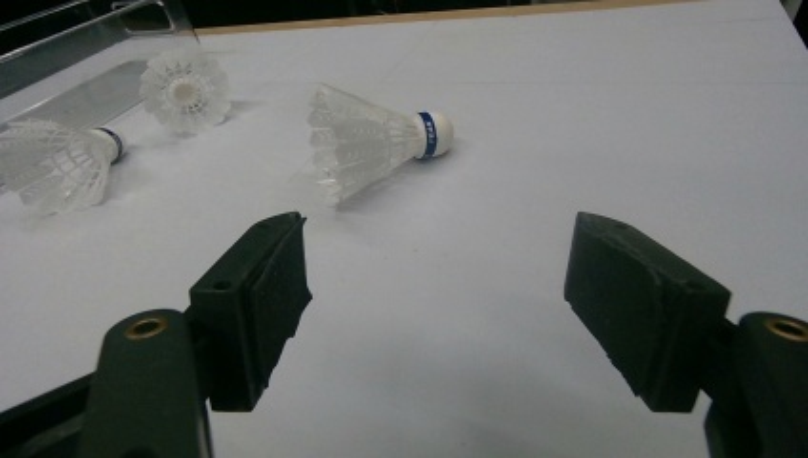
Printing this photo line by line beginning at the top, would the shuttlecock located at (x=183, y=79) start printing later than the birdie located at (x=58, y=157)?
A: yes B: no

B: no

Suppose an object were set at the exact midpoint of the birdie and the shuttlecock. Would it show up left of the birdie in the image?
A: no B: yes

A: no

Pushing the shuttlecock away from the birdie: right or left, camera view?
A: left B: right

B: right

